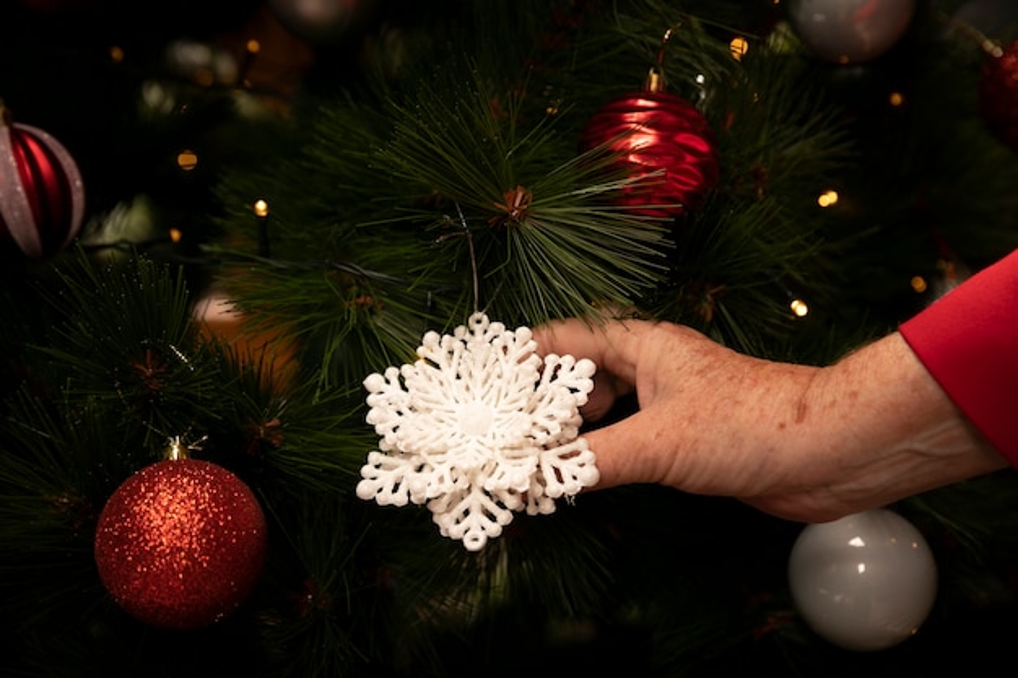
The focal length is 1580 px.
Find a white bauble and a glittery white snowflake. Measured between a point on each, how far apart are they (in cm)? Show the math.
White bauble: at (862, 579), depth ≈ 87.3 cm
Glittery white snowflake: at (478, 430), depth ≈ 72.2 cm
Gap in the image plane ≈ 22.9 cm
Depth gap = 87.3 - 72.2 = 15.1 cm
Distance = √(gap in the image plane² + depth gap²) = √(22.9² + 15.1²) = 27.4 cm
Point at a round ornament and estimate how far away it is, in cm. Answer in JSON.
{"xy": [181, 543], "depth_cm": 71.3}
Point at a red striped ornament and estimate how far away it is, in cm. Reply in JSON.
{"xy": [657, 150], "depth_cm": 77.4}
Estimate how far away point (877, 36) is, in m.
0.958
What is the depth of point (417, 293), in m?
0.812
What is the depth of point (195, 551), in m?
0.714
